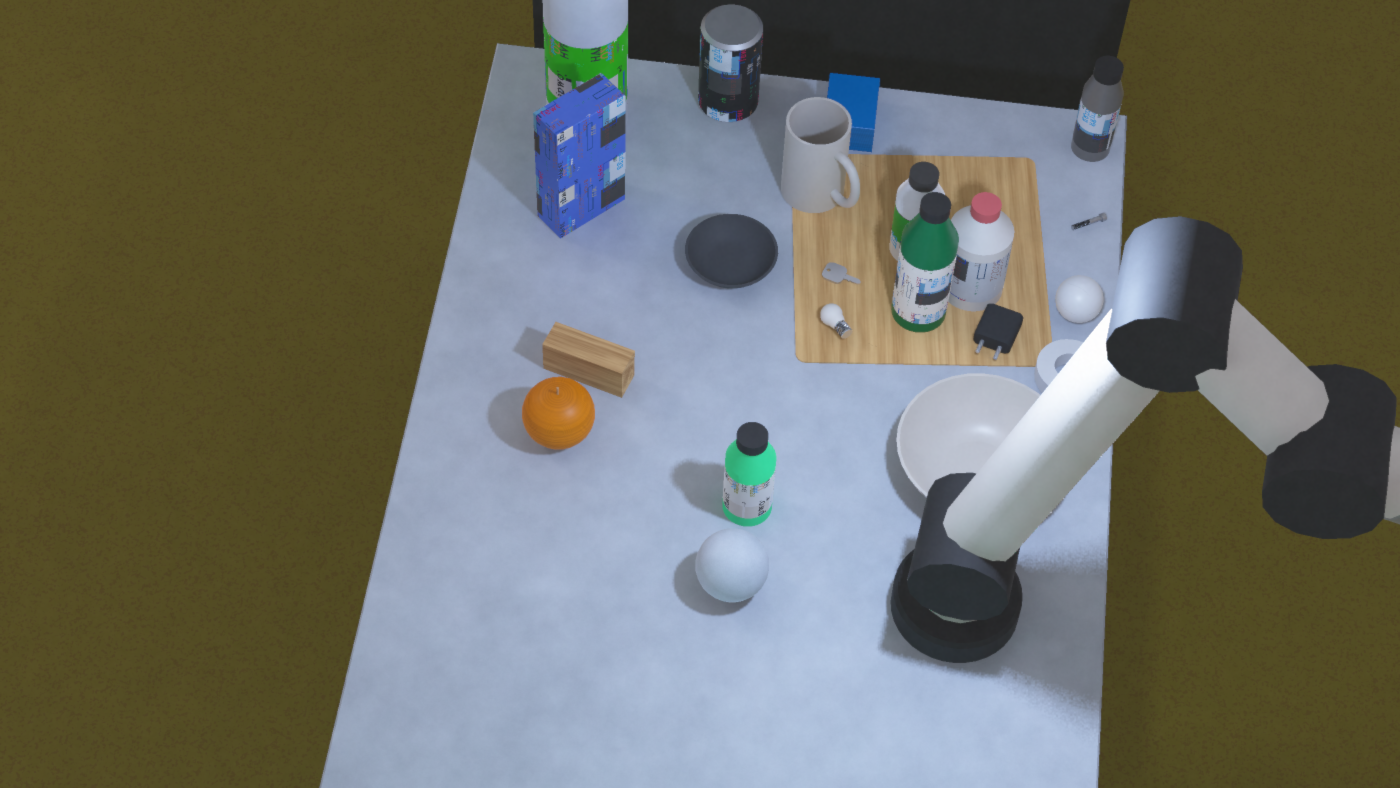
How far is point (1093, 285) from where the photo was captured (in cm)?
256.4

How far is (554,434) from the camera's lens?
2.443m

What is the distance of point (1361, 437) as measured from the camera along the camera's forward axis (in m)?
1.910

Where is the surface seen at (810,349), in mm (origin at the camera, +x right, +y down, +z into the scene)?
(112, -45, 2563)

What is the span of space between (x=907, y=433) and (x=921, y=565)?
23.6 cm

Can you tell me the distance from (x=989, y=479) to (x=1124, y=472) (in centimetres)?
113.0

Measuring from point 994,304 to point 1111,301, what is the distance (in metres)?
0.131

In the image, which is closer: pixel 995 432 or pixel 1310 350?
pixel 995 432

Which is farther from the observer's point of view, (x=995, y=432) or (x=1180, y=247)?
(x=995, y=432)

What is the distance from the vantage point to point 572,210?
103.02 inches

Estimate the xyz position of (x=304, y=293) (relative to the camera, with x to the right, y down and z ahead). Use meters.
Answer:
(-0.534, -0.136, 3.401)

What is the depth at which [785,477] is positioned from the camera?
2476mm

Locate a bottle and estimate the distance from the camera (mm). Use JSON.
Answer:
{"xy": [1098, 110], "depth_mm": 2651}

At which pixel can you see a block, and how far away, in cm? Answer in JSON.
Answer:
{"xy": [857, 106], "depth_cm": 270.5}

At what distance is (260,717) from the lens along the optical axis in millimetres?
3035

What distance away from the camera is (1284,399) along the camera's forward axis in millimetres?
1919

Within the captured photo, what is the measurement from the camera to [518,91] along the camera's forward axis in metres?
2.755

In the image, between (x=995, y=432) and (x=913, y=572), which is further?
(x=995, y=432)

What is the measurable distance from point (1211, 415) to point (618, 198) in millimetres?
1037
